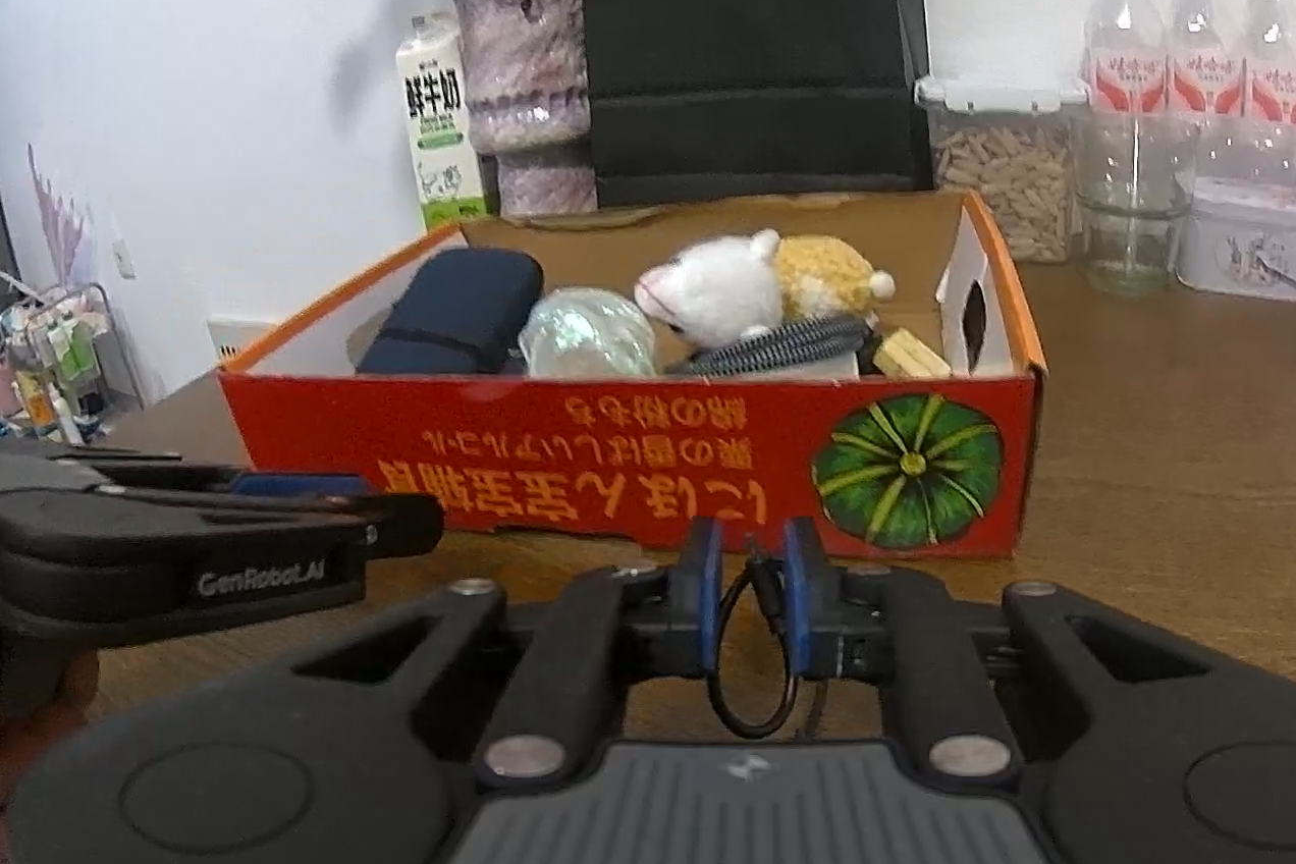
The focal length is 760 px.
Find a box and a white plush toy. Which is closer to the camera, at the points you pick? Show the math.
Box: at (577, 457), depth ≈ 24.7 cm
White plush toy: at (718, 292), depth ≈ 31.4 cm
Compare the depths: 24.7 < 31.4
Closer: box
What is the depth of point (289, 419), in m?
0.268
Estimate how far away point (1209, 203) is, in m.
0.414
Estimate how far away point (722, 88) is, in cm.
53.0
